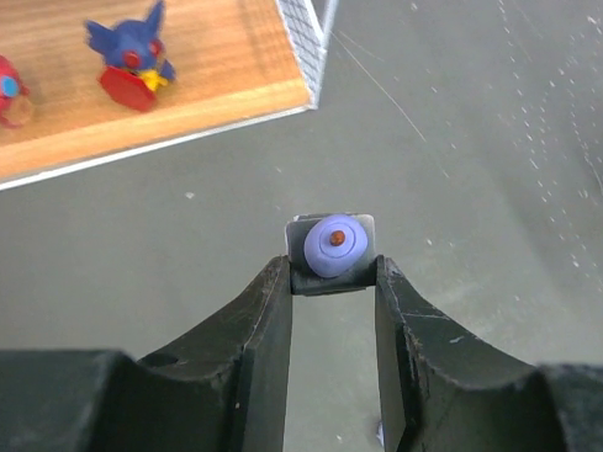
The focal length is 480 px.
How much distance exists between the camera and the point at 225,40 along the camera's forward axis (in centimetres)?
35.0

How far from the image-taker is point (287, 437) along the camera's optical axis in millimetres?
300

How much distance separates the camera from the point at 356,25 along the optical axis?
1.235 feet

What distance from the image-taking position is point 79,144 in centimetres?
32.4

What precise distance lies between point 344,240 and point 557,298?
27.2 cm

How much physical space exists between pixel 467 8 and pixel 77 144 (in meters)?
0.322

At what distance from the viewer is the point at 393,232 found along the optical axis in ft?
1.107

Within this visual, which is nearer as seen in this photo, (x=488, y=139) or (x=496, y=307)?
(x=496, y=307)

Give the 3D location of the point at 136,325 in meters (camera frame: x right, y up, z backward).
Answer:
(-0.103, -0.062, -0.311)

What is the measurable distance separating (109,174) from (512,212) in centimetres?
28.8

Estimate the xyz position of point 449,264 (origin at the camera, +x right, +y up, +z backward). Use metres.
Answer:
(0.104, -0.027, -0.334)

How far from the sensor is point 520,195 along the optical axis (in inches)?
13.81

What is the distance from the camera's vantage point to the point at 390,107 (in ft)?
1.184

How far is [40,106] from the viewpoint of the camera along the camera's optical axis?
12.92 inches

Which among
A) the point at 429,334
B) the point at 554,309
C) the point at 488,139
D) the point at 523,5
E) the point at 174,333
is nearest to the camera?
the point at 429,334

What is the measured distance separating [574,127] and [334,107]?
0.194 meters

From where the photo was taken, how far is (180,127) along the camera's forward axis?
33.2cm

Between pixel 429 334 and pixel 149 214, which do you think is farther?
pixel 149 214

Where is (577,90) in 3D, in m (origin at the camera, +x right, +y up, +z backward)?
(0.227, 0.112, -0.377)

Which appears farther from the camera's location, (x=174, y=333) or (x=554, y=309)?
(x=554, y=309)

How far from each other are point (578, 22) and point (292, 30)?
0.836ft

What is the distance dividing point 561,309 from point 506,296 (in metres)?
0.042

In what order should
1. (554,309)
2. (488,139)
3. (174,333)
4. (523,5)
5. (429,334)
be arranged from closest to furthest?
(429,334), (174,333), (554,309), (488,139), (523,5)
